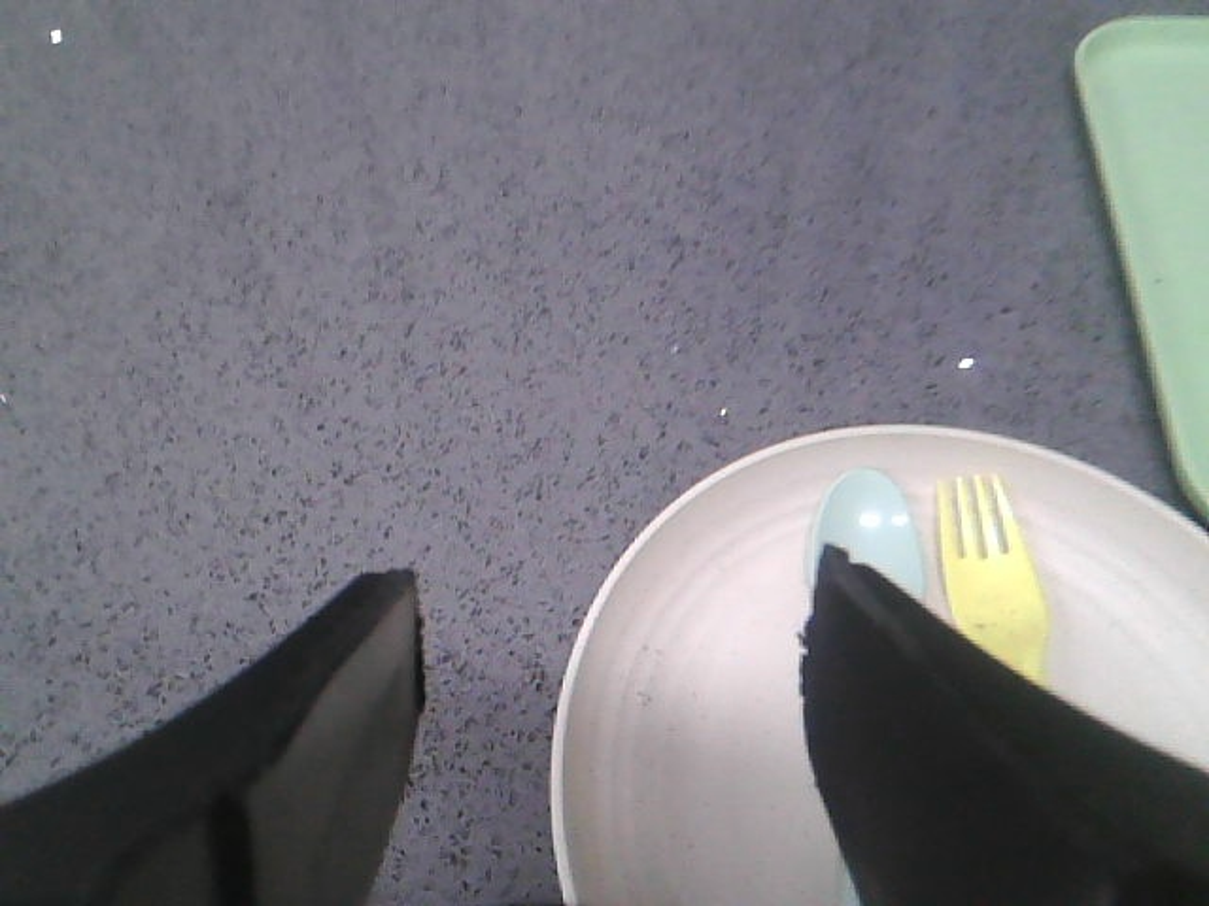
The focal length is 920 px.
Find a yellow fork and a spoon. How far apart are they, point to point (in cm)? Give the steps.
Yellow fork: at (992, 586), depth ≈ 27.3 cm
Spoon: at (862, 520), depth ≈ 28.6 cm
Offset in the image plane ≈ 3.9 cm
Depth offset = 28.6 − 27.3 = 1.3 cm
Straight-line distance = √(offset in the image plane² + depth offset²) = √(3.9² + 1.3²) = 4.1 cm
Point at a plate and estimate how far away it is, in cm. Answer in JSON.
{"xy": [686, 803], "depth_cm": 25.1}
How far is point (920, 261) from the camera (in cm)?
35.4
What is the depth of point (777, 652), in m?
0.28
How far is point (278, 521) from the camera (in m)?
0.31
